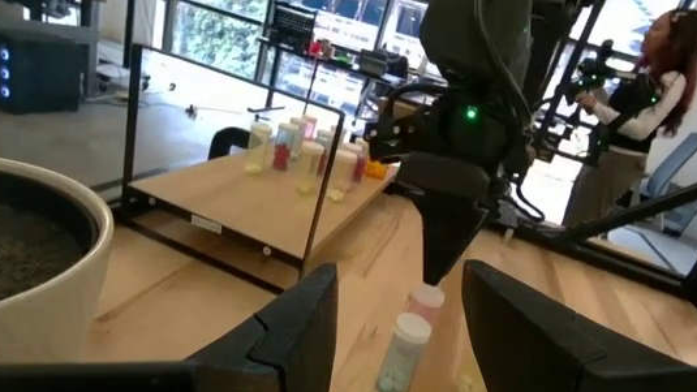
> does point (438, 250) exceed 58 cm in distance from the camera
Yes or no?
no
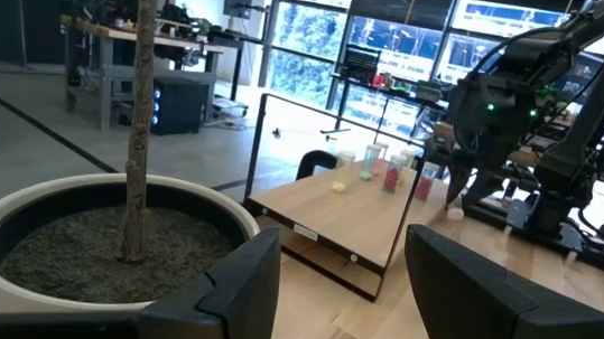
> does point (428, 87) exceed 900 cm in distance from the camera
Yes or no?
no
